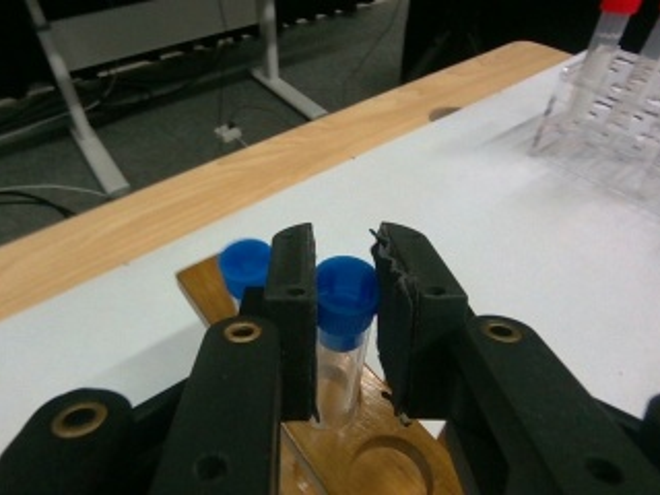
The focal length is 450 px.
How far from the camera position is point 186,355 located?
0.802ft

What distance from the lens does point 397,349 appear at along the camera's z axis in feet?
0.275

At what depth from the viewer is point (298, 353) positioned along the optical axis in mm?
78

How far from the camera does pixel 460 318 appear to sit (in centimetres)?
7.6

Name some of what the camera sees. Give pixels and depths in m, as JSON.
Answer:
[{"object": "blue-capped tube", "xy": [345, 328], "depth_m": 0.093}]

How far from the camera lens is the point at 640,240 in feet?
1.051

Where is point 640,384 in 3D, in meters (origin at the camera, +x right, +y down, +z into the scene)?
(0.162, 0.072, 0.242)

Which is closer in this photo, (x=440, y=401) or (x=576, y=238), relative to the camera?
(x=440, y=401)

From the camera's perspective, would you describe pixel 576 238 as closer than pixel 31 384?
No

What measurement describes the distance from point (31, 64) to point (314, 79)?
3.656 ft

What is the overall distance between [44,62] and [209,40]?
698mm

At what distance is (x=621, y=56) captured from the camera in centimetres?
33.5

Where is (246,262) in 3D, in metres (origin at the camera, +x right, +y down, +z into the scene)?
(-0.022, 0.004, 0.118)

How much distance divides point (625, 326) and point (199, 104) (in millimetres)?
1710

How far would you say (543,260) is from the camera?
0.995ft

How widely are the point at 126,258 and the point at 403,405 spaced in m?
0.288

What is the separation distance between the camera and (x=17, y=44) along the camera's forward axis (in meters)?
1.603

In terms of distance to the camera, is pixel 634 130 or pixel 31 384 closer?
pixel 31 384
